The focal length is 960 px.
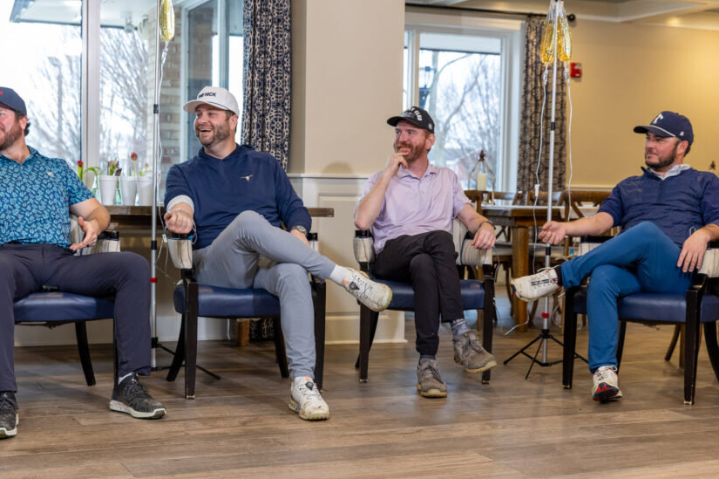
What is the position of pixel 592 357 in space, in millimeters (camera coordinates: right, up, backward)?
(910, -461, -3756)

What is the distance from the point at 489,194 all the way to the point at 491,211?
1404 mm

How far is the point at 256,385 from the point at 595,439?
1.44 m

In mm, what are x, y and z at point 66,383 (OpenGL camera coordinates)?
(-1198, -588, -3871)

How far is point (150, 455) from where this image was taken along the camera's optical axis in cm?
280

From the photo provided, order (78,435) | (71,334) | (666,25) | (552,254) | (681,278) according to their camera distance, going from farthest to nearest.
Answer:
(666,25) > (552,254) > (71,334) > (681,278) > (78,435)

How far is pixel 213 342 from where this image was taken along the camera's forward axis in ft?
16.9

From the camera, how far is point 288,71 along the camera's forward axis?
5.08 m

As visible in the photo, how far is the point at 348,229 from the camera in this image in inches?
199

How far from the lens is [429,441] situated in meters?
3.06

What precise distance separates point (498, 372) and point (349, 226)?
119cm

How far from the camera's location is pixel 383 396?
375 cm

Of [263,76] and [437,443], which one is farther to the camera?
[263,76]

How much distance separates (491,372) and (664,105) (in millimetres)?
6385

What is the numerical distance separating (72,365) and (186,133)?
4.93 feet

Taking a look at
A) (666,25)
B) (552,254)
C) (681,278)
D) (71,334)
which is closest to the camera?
(681,278)

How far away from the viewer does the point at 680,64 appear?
9856 millimetres

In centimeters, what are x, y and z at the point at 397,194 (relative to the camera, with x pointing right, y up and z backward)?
(17, 20, -424)

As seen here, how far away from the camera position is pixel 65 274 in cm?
339

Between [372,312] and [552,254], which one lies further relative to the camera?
[552,254]

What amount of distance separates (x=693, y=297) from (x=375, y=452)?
1519 millimetres

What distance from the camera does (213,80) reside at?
5.24 meters
